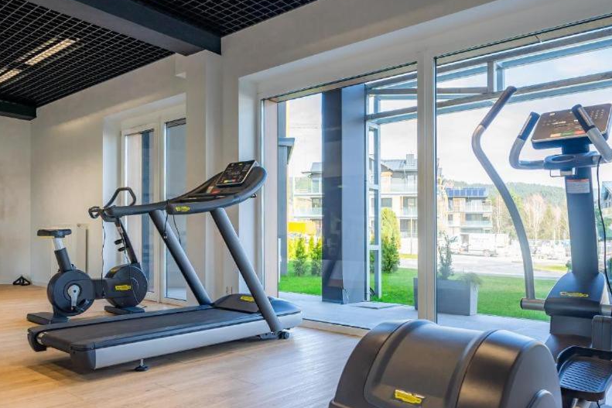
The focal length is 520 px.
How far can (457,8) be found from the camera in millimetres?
3479

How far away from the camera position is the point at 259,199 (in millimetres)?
5203

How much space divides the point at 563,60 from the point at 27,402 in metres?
3.65

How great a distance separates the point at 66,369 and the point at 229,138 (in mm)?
2718

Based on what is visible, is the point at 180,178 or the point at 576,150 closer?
the point at 576,150

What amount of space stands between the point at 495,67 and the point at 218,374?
9.07 ft

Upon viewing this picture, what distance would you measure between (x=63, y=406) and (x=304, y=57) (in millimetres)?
3191

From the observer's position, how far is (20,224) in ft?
27.1

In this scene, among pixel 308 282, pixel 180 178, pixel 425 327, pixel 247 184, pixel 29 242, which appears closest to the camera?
pixel 425 327

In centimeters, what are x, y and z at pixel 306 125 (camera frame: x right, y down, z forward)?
(0, -75, 501)

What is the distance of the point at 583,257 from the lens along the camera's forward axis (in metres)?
2.41

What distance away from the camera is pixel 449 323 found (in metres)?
3.82

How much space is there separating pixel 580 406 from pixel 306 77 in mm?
3617

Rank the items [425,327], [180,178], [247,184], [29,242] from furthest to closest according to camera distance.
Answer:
1. [29,242]
2. [180,178]
3. [247,184]
4. [425,327]

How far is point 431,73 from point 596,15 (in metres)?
1.09

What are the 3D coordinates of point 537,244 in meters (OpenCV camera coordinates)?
(1.55, 0.27, 3.46)

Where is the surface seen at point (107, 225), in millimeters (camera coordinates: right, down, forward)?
(-2623, 290, 6859)

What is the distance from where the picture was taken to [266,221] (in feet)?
17.0

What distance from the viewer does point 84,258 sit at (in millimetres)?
7057

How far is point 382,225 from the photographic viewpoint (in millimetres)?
4332

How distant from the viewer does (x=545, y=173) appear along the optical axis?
11.0 ft

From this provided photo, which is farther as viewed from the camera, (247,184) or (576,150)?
(247,184)

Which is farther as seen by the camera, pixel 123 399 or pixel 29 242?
pixel 29 242
